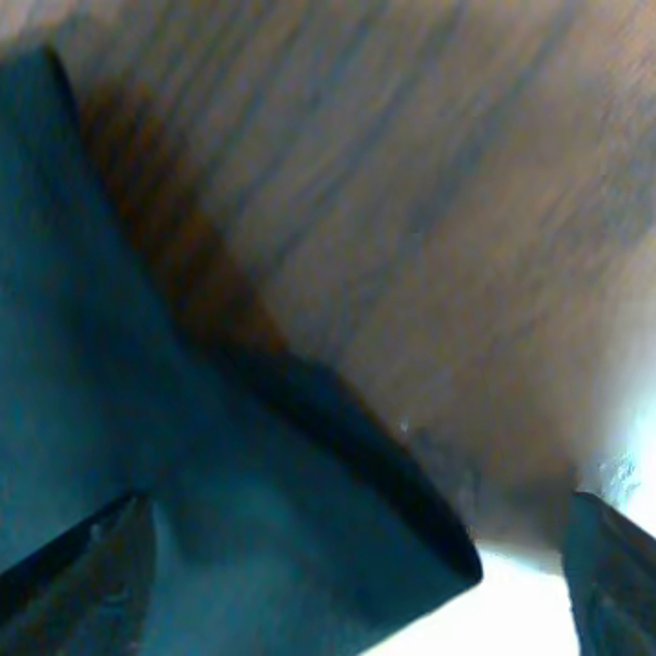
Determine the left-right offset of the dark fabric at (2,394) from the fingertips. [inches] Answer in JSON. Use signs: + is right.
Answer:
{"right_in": -2.5}
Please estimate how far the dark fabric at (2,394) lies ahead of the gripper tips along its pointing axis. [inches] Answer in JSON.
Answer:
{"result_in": 0.7}
